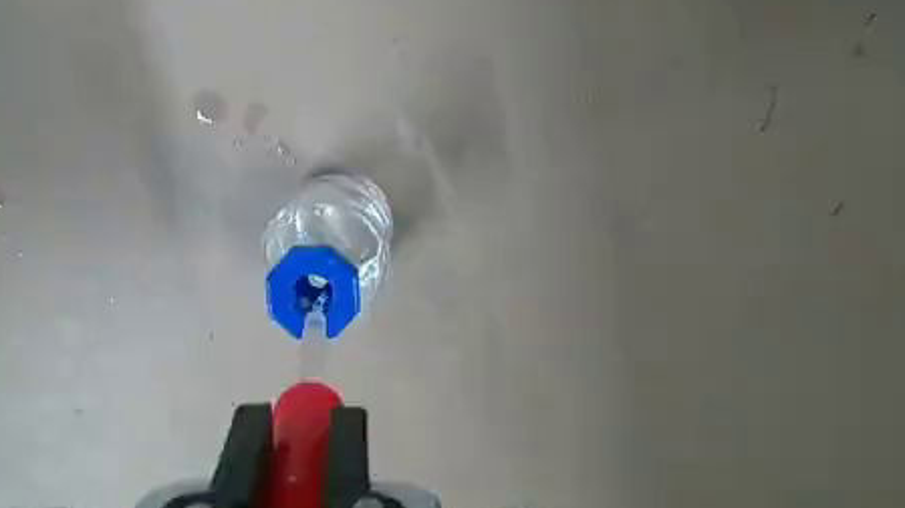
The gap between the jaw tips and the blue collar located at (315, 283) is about 141 mm.
